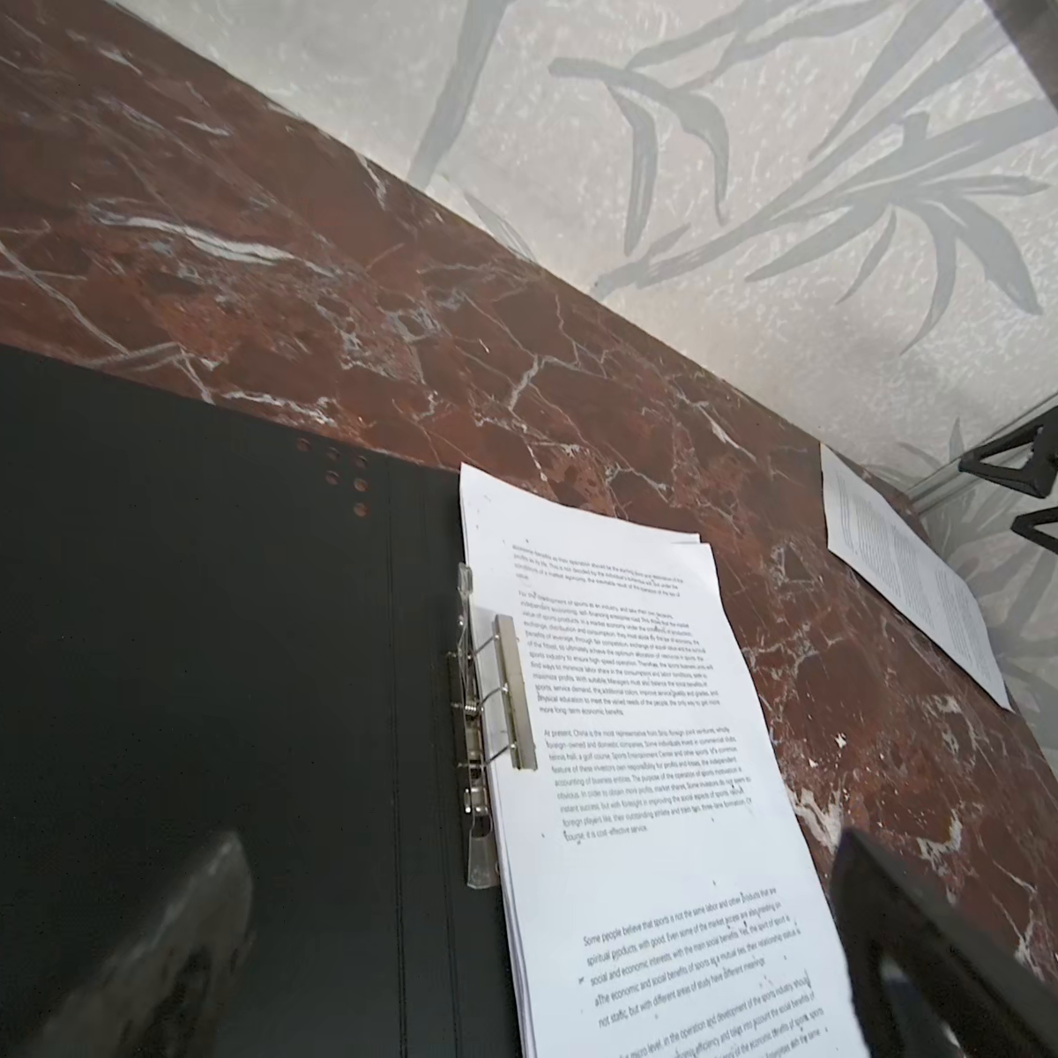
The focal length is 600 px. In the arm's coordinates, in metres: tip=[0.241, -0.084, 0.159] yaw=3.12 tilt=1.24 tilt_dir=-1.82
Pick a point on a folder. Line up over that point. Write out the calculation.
Folder: pixel (78, 614)
Spot straight below the gripper: (267, 972)
Gap right in the picture: about -0.092 m
Gap up in the picture: about 0.094 m
Picture right, in the arm's axes = (cos(yaw), sin(yaw)) = (cos(3.12), sin(3.12)) = (-1.000, 0.022)
Picture up, in the arm's axes = (-sin(yaw), cos(yaw)) = (-0.022, -1.000)
Move = gap right * picture right + gap up * picture up = -0.092 * (-1.000, 0.022) + 0.094 * (-0.022, -1.000) = (0.090, -0.096) m
New position = tip + move = (0.241, -0.084) + (0.090, -0.096) = (0.331, -0.180) m
Distance to move = sqrt(0.090^2 + (-0.096)^2) = 0.132 m
Lined up before the move (within 0.02 m)? 0.132 >= 0.02, so no
